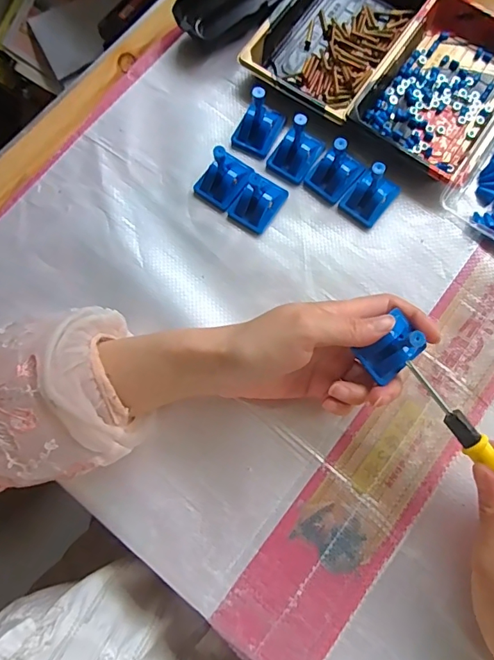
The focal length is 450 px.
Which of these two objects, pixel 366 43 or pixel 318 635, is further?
pixel 366 43

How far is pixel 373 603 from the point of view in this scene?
305 millimetres

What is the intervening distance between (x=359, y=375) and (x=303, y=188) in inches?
6.61

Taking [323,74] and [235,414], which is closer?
[235,414]

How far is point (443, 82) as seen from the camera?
0.378 meters

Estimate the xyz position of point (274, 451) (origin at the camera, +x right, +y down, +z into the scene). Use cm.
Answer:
(2.2, 8.8, 33.0)

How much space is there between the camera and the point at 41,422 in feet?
0.909

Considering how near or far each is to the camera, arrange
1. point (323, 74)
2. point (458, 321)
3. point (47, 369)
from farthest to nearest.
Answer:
point (323, 74) > point (458, 321) > point (47, 369)

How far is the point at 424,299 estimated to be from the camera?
0.345 metres

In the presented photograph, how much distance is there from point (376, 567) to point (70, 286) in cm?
30.9

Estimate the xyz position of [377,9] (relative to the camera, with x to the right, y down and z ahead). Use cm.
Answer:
(12.4, -30.1, 40.6)

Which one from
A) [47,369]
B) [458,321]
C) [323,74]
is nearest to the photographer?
[47,369]

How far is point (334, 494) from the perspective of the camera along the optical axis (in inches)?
12.68

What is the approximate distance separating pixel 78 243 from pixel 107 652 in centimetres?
29.3

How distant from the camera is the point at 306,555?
0.316 meters

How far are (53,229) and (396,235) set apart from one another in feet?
0.917

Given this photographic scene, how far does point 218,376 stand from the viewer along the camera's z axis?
295mm

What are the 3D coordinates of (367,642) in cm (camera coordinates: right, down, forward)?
(8.2, 20.9, 30.1)

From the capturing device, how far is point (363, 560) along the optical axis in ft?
1.021

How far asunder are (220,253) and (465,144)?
9.10 inches

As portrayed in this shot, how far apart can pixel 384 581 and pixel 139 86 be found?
17.46 inches

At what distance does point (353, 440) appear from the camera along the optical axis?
0.329 meters

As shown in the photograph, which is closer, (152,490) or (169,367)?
(169,367)
